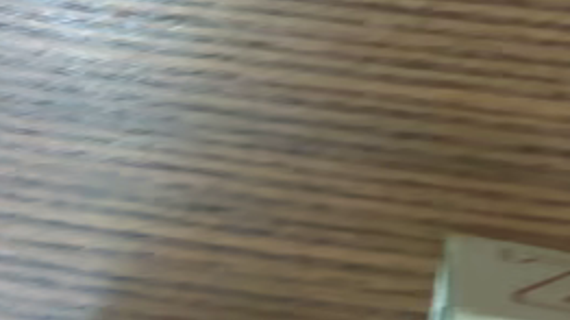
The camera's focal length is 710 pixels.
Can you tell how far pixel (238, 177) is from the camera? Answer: about 9.9 cm
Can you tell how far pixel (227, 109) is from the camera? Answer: about 9.8 cm
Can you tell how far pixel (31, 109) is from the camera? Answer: about 10.4 cm
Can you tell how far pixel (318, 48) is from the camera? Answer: about 9.4 cm
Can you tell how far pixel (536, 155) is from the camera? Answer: about 8.9 cm
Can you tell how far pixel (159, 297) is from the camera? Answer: about 10.5 cm
